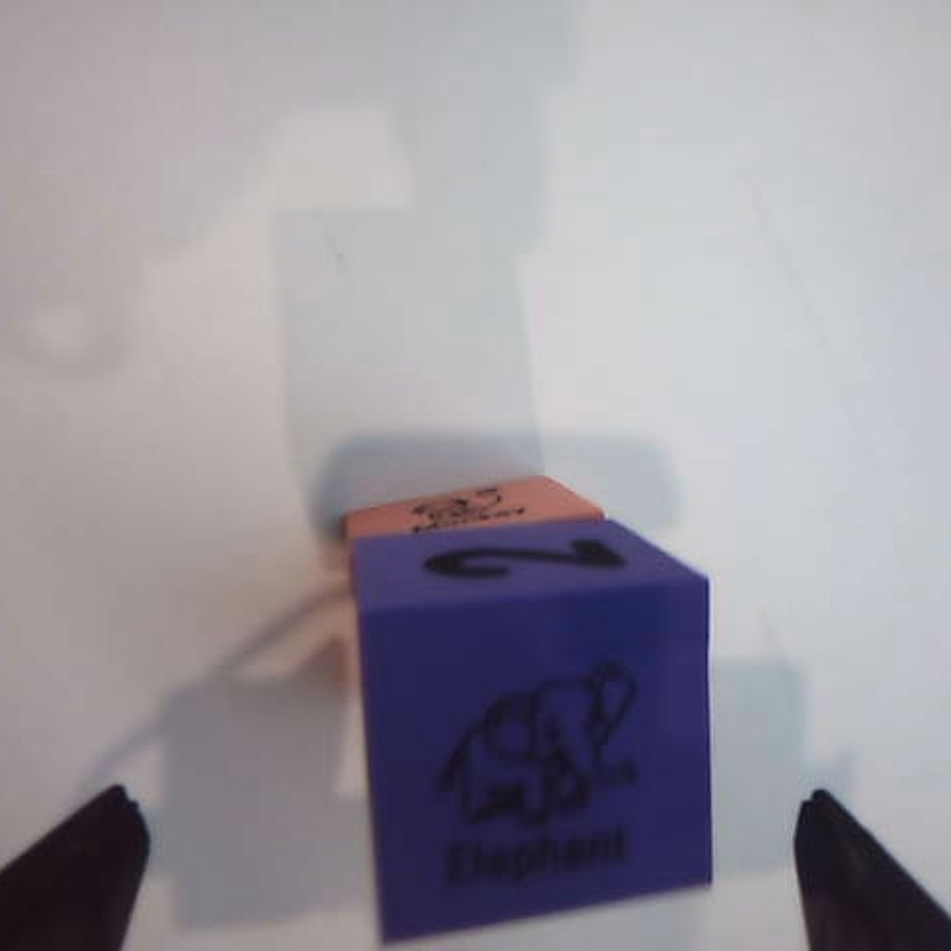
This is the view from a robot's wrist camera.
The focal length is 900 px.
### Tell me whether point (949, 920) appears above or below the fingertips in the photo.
below

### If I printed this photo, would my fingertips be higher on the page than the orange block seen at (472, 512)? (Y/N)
N

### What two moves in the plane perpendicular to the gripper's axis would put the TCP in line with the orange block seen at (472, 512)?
1.1 cm left, then 2.4 cm down

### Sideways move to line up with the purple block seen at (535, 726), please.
0.6 cm right

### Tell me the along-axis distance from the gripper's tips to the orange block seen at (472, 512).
9.4 cm

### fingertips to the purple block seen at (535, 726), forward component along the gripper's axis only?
2.6 cm

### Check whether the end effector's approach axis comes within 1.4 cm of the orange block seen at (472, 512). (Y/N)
N

